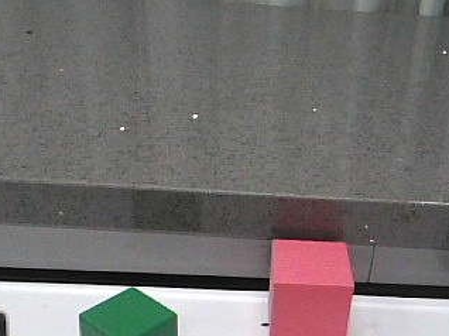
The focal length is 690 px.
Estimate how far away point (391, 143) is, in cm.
64.4
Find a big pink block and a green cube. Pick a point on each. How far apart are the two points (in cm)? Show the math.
Big pink block: pixel (311, 281), depth ≈ 50.2 cm
Green cube: pixel (129, 332), depth ≈ 45.7 cm
Difference across the image ≈ 12.6 cm
Depth difference = 50.2 - 45.7 = 4.5 cm
Straight-line distance = sqrt(difference across the image^2 + depth difference^2) = sqrt(12.6^2 + 4.5^2) = 13.4 cm
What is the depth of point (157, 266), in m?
0.58
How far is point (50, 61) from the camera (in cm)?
76.9
